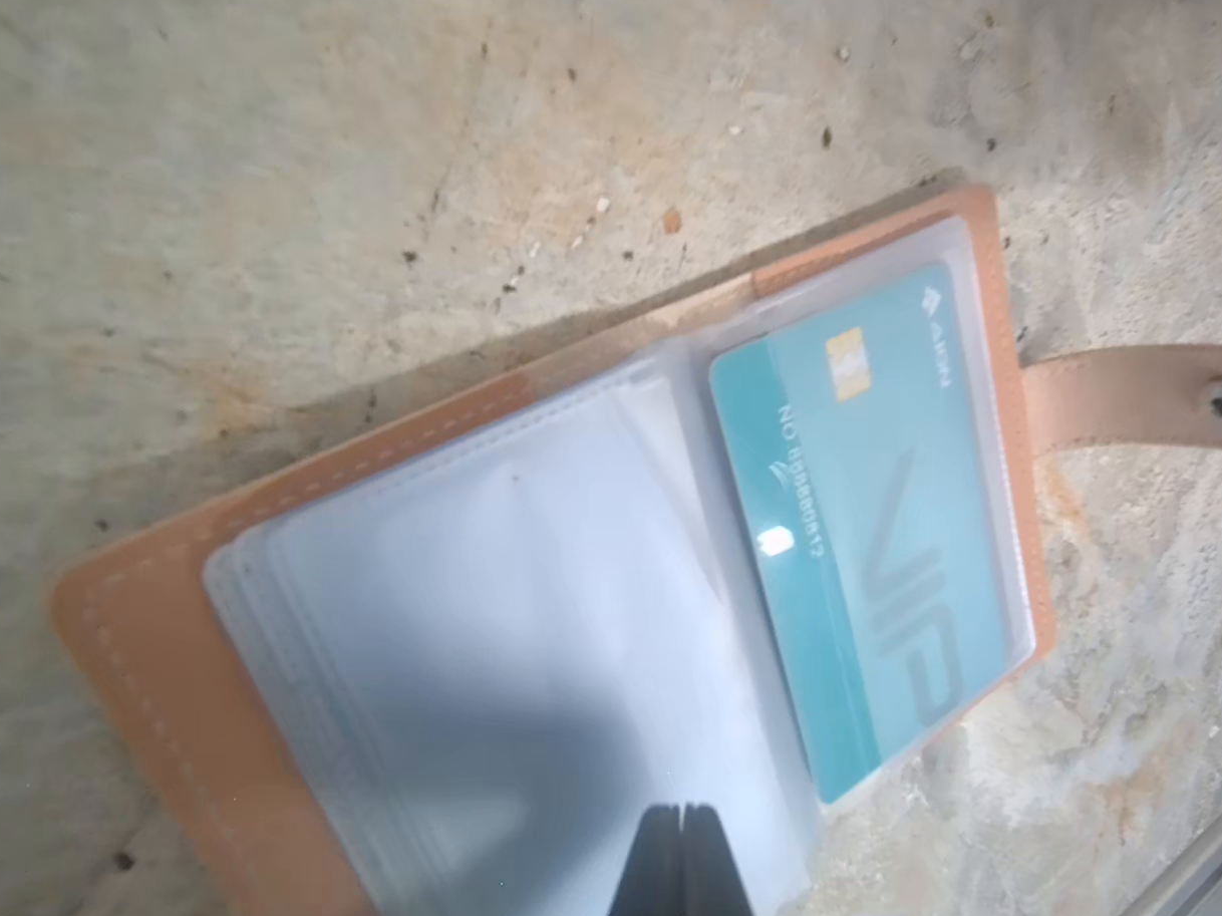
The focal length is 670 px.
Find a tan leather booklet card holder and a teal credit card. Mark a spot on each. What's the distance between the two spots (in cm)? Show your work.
Tan leather booklet card holder: at (135, 620), depth ≈ 8.1 cm
Teal credit card: at (844, 406), depth ≈ 12.3 cm
Offset in the image plane ≈ 10.0 cm
Depth offset = 12.3 − 8.1 = 4.2 cm
Total distance = √(offset in the image plane² + depth offset²) = √(10.0² + 4.2²) = 10.8 cm
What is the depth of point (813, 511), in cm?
12.3
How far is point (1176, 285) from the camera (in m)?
0.188
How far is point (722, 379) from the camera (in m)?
0.111
